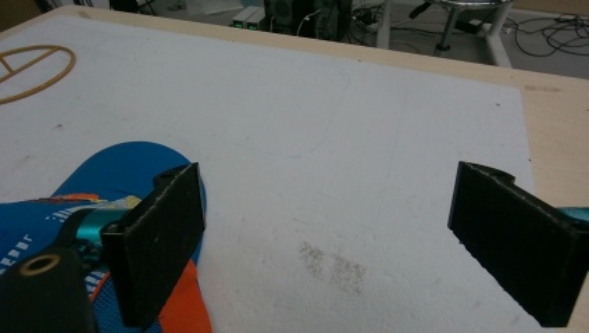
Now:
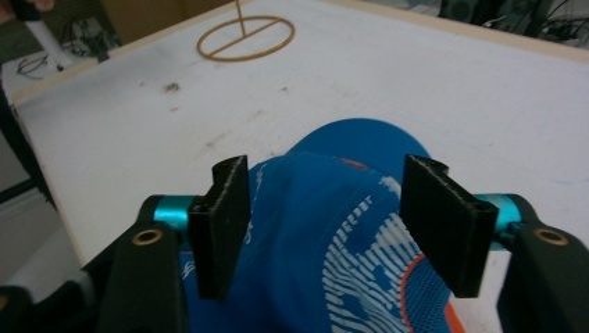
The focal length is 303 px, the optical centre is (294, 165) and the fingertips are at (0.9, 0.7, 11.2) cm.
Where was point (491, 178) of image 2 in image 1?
[243, 166]
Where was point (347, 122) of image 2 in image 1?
[116, 147]
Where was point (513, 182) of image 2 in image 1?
[260, 166]
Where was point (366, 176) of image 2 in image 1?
[43, 214]
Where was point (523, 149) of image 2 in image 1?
[271, 135]
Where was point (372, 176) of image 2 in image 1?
[50, 212]
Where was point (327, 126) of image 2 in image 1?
[96, 155]
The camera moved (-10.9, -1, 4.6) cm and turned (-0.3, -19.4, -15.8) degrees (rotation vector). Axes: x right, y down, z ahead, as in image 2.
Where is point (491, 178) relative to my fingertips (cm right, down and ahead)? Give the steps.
Same point in image 1: (243, 166)
Lens distortion: small
Without the rotation = (243, 166) rotated by (0.3, 19.4, 15.8) degrees = (347, 165)
Shift in x = 347 - 491 = -144 px
Pixels from centre = 347 - 294 = 53 px
Depth = (focal length * move right - pixels from centre * move ahead) / shift = (303 * (-10.9) - 53 * 4.6) / (-144) = (-3302.7 - 243.8) / (-144) = -3546.5 / (-144) = 24.6 cm
Right of the camera = (x - centre x) * depth / focal length = (491 - 294) * 24.6 / 303 = 16.0 cm
Down from the camera = (y - centre y) * depth / focal length = (178 - 165) * 24.6 / 303 = 1.1 cm
Offset = (right, down, depth) - fingertips = (16.0, 1.1, 24.6) - (0.9, 0.7, 11.2) = (15.1, 0.4, 13.4) cm
Would closing now pinch that exact spot? no
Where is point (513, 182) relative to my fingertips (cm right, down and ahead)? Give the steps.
Same point in image 1: (260, 166)
Lens distortion: small
Without the rotation = (260, 166) rotated by (0.3, 19.4, 15.8) degrees = (364, 169)
Shift in x = 364 - 513 = -149 px
Pixels from centre = 364 - 294 = 70 px
Depth = (focal length * move right - pixels from centre * move ahead) / shift = (303 * (-10.9) - 70 * 4.6) / (-149) = (-3302.7 - 322) / (-149) = -3624.7 / (-149) = 24.3 cm
Right of the camera: about 17.7 cm
Down from the camera: about 1.3 cm
Offset = (right, down, depth) - fingertips = (17.7, 1.3, 24.3) - (0.9, 0.7, 11.2) = (16.8, 0.6, 13.1) cm
Would closing now pinch that exact spot? no
